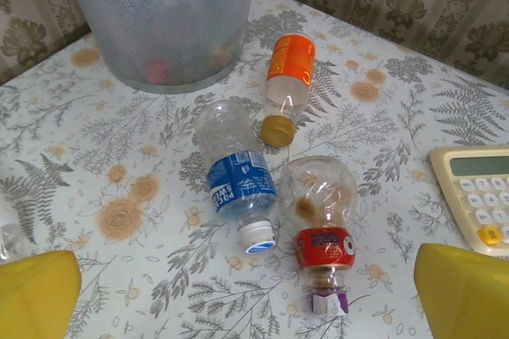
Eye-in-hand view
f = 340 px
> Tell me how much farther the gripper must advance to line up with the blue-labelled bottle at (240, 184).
around 0.195 metres
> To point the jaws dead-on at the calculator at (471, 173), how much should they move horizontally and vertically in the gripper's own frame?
0.266 metres right; 0.126 metres down
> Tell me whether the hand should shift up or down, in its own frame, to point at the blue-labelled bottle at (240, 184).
down
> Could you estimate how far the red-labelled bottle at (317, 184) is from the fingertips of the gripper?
around 0.238 metres
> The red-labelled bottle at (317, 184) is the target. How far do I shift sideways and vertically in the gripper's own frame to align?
0.074 metres right; 0.105 metres down
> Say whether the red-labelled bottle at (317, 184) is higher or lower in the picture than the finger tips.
higher
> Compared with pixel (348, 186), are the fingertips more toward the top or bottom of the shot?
bottom
